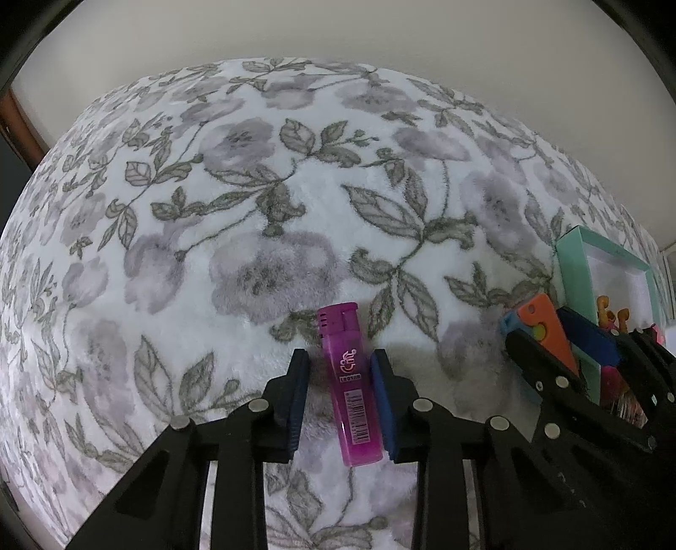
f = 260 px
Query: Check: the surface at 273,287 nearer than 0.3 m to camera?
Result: Yes
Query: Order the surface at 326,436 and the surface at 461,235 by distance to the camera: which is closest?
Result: The surface at 326,436
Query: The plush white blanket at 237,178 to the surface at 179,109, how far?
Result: 0.158 m
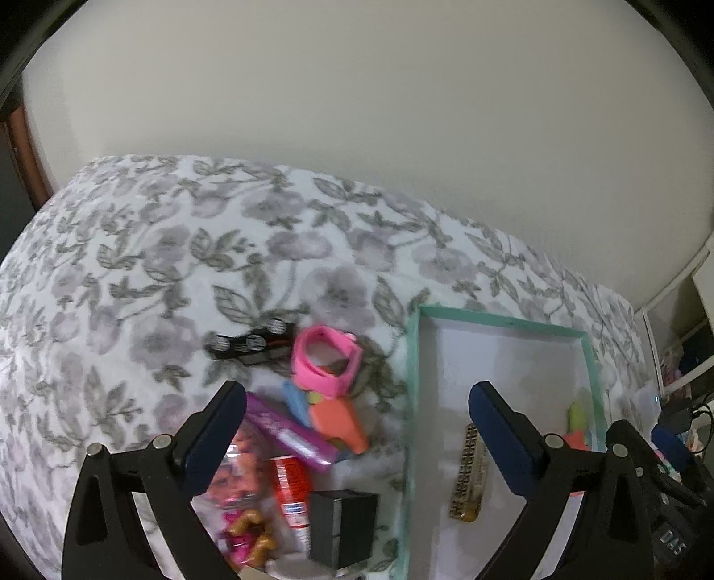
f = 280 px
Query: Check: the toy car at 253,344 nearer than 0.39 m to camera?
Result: Yes
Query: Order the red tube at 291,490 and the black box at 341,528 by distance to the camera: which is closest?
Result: The black box
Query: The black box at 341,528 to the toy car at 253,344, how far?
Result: 0.136 m
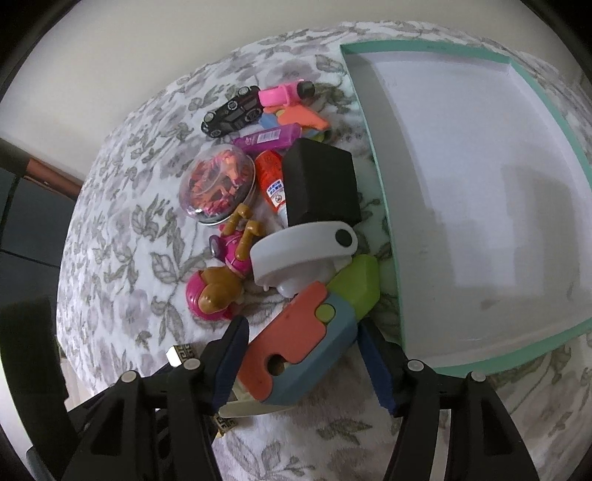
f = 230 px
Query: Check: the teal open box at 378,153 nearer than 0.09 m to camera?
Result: No
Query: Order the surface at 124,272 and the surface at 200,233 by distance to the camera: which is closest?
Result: The surface at 200,233
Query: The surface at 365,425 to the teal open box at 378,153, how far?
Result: 0.189 m
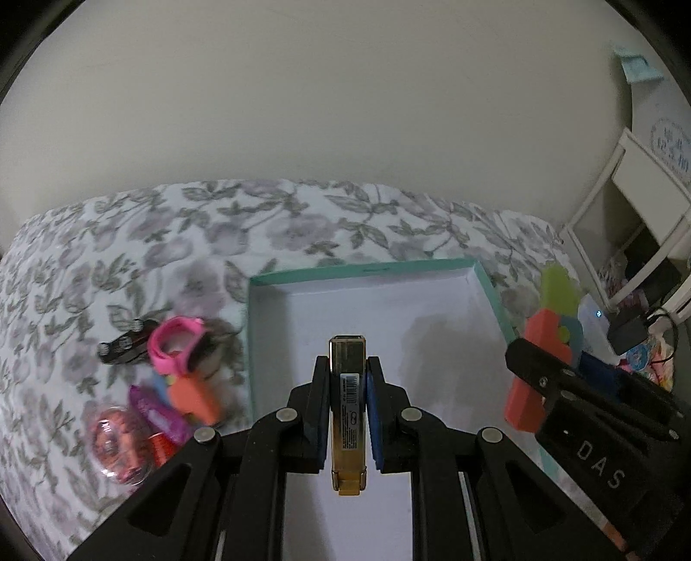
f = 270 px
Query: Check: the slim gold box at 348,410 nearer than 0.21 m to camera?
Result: Yes
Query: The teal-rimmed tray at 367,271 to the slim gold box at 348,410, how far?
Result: 0.153 m
